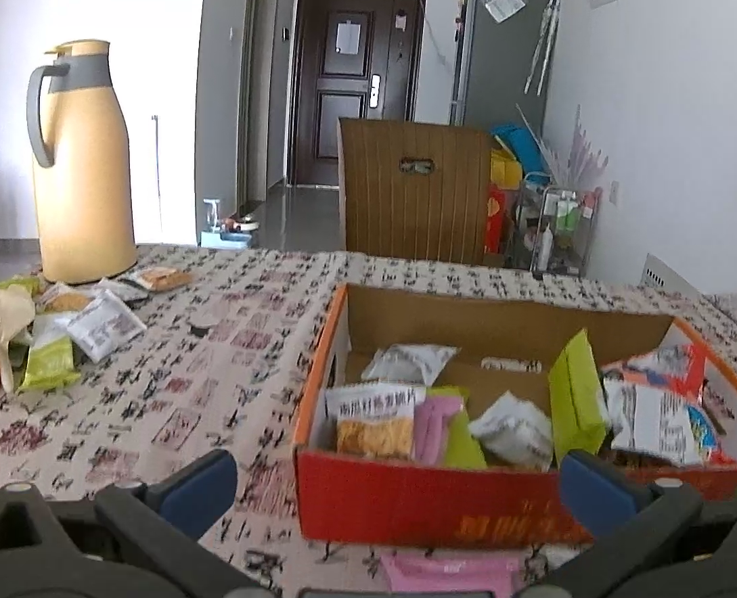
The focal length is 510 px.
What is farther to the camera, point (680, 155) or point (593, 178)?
point (593, 178)

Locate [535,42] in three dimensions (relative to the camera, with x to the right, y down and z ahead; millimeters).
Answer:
(983, -1571, 2673)

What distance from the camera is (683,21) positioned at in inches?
48.66

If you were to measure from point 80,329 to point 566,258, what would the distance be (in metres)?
1.993

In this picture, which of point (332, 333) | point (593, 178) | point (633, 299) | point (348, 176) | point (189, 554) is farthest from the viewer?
point (593, 178)

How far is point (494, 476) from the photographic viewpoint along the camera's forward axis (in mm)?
231

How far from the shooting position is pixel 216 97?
2.816 m

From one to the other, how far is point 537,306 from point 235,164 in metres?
3.270

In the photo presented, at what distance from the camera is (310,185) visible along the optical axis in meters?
4.688

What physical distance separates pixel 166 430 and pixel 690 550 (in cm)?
34.6

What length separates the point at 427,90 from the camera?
4.434 metres

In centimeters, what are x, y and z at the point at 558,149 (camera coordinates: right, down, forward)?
(103.0, -83.7, 256.2)

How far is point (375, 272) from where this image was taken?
0.673 meters

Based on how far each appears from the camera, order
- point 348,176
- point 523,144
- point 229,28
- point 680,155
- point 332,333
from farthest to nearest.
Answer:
point 229,28 → point 523,144 → point 680,155 → point 348,176 → point 332,333

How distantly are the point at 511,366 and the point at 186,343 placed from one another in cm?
31.0

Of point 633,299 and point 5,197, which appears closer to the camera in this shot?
point 633,299

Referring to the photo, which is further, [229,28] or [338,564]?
[229,28]

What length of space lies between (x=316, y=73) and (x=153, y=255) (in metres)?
4.275

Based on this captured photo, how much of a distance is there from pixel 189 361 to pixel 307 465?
239mm

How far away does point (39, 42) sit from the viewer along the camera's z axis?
90.67 inches

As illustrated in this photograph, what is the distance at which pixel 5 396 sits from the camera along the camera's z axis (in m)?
0.350

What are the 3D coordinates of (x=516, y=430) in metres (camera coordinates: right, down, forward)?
(0.096, 0.086, 0.314)

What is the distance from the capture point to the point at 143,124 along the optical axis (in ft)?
8.301
